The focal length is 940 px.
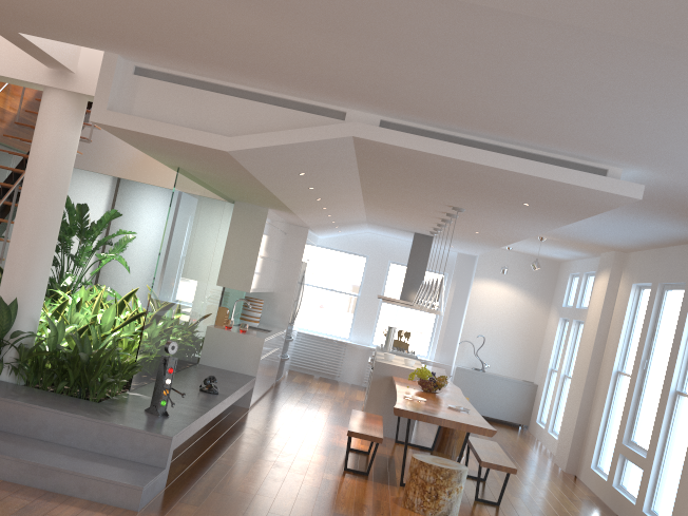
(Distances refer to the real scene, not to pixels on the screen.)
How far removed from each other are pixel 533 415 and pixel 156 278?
327 inches

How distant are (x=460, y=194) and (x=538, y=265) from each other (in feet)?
14.0

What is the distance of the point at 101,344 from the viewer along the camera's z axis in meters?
7.64

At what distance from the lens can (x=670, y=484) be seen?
805cm

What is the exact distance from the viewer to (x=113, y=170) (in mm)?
11299

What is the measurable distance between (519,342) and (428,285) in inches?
189

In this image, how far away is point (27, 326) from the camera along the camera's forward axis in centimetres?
702

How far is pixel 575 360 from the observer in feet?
40.7

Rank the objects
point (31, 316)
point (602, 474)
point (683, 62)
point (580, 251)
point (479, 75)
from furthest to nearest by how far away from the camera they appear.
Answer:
point (580, 251), point (602, 474), point (31, 316), point (479, 75), point (683, 62)

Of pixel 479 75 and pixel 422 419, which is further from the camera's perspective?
pixel 422 419

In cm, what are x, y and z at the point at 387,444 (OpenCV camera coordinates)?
(48, 205, 1020)

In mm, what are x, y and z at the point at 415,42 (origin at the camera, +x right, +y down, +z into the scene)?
(305, -919, 4038)

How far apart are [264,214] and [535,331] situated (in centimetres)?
613

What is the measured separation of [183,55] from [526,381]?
10541mm

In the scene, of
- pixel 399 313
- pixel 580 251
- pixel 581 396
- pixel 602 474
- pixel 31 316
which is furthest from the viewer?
pixel 399 313

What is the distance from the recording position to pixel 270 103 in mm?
5965

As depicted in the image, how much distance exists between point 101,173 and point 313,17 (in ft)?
25.6

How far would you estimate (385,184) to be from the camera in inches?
313

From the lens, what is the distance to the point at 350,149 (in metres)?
6.29

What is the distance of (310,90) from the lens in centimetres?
559

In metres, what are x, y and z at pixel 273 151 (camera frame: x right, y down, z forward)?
(-0.45, -0.68, 6.00)

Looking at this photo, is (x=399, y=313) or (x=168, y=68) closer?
(x=168, y=68)

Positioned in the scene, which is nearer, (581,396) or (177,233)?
(177,233)
